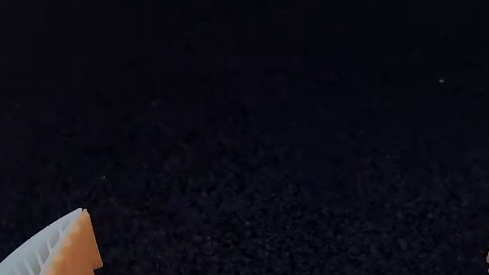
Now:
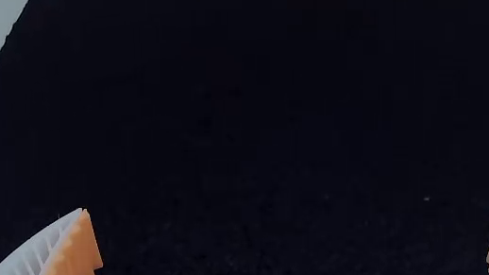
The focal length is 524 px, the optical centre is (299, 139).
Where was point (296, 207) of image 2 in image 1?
[299, 83]
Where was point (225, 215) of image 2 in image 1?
[219, 92]
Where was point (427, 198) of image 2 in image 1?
[442, 81]
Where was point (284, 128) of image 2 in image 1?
[287, 7]
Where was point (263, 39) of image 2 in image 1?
out of view
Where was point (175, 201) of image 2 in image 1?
[165, 78]
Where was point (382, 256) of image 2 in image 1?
[394, 137]
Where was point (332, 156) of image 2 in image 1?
[339, 34]
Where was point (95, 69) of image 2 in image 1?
out of view
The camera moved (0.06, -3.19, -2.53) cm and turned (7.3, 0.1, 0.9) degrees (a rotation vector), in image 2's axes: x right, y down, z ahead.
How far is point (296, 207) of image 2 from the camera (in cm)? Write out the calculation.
Match in image 1: (299, 83)
Lens distortion: small
With the camera's turn undone = (299, 83) rotated by (-7.3, -0.1, -0.9) degrees = (298, 150)
Parallax in y = 150 − 207 = -57 px
Pixels from centre = 150 − 139 = 11 px
Depth = (focal length × move down − pixels from centre × move ahead) ÷ parallax = (524 × (-3.19) − 11 × (-2.53)) ÷ (-57) = (-1671.56 − (-27.83)) ÷ (-57) = -1643.73 ÷ (-57) = 28.8 cm
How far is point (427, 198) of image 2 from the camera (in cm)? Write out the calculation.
Match in image 1: (442, 81)
Lens distortion: too large to triangulate
Estimated depth ≈ 29.0 cm
